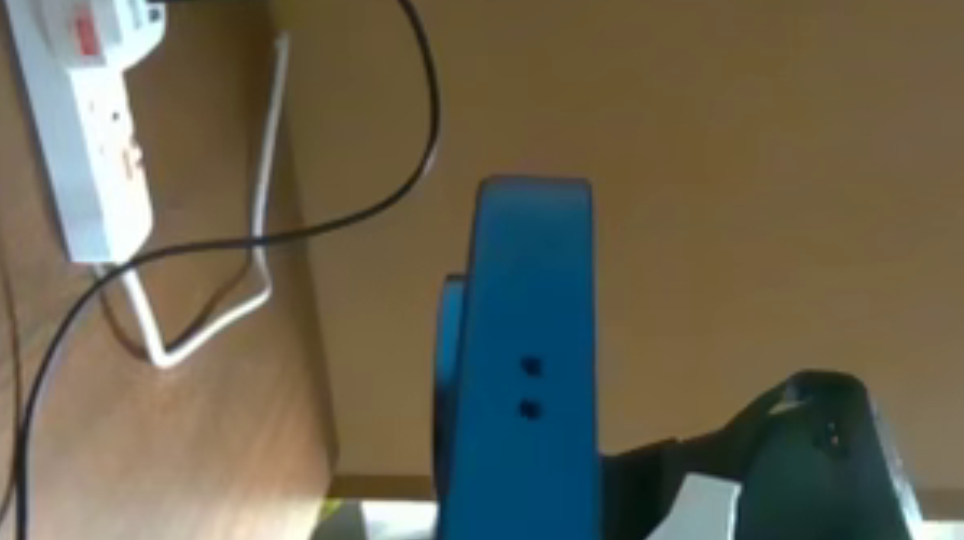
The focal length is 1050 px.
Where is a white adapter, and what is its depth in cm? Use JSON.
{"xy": [85, 17], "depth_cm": 47.5}
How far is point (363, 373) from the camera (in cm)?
104.3
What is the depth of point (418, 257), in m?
0.97
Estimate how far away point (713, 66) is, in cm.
85.2
